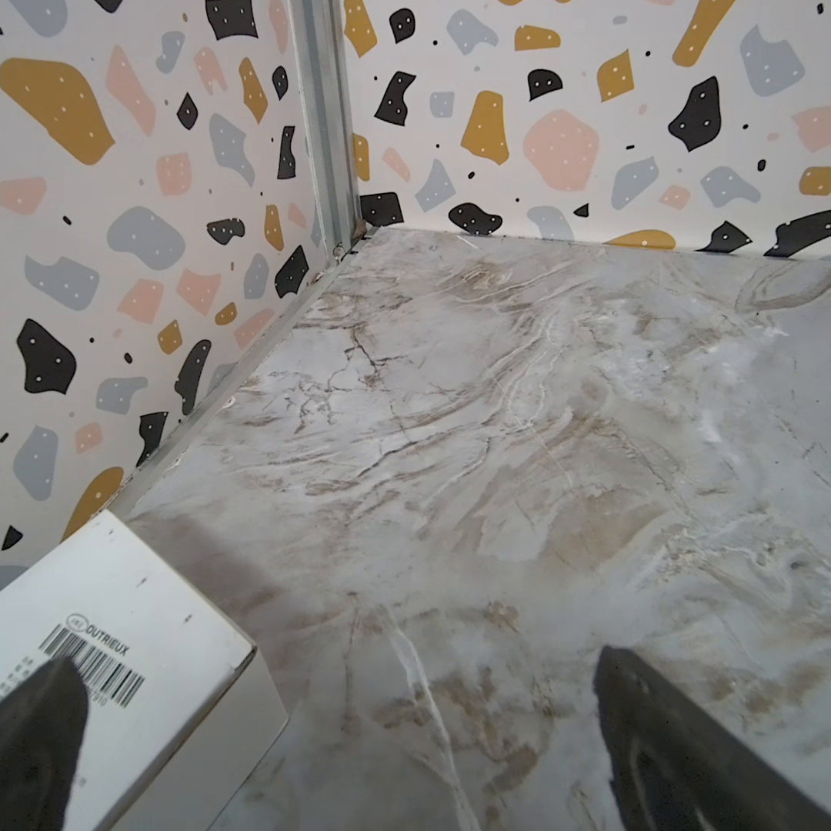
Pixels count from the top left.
lateral correction for the white box located at <91, 628> = Left.
gripper advance needed to reach the white box located at <91, 628> = 2.1 inches.
